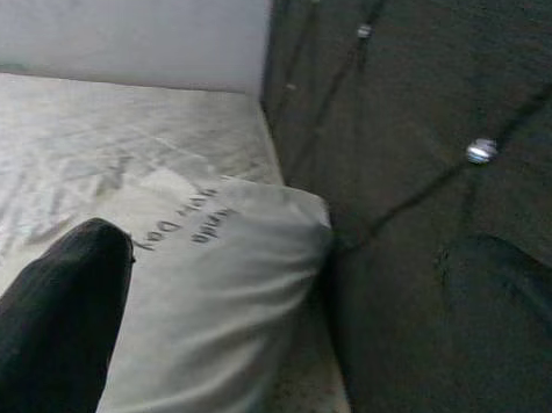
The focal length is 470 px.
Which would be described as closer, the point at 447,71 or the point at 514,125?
the point at 514,125

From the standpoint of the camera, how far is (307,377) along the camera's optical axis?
0.557 m

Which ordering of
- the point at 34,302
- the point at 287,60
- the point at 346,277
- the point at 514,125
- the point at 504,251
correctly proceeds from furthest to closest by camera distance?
the point at 287,60 → the point at 346,277 → the point at 514,125 → the point at 504,251 → the point at 34,302

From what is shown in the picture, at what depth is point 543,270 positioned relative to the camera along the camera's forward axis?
3.16 inches

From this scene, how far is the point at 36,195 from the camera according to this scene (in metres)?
0.834

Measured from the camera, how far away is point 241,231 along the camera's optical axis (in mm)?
535

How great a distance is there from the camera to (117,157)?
99.9 cm

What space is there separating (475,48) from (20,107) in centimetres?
112.2

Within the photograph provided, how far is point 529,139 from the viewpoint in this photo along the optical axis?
29.4 centimetres

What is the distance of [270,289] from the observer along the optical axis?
0.502 metres

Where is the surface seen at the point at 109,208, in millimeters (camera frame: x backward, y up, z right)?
(-568, -2, -203)

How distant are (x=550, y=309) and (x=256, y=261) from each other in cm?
44.8

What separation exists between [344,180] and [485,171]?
0.941ft

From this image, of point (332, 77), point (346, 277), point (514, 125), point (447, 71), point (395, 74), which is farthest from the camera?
point (332, 77)

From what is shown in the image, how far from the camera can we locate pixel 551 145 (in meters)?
0.276

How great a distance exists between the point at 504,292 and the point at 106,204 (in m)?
0.572

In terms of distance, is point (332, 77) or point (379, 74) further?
point (332, 77)

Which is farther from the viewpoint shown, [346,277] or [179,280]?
[346,277]

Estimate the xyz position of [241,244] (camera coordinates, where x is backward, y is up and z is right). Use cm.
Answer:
(-51.9, -4.2, -3.8)

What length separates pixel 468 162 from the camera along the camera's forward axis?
35.1 centimetres

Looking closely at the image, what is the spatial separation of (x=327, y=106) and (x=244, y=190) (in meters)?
0.200

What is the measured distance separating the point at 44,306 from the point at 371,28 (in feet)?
1.838

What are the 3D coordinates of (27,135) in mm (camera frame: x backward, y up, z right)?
(-1028, 159, -554)
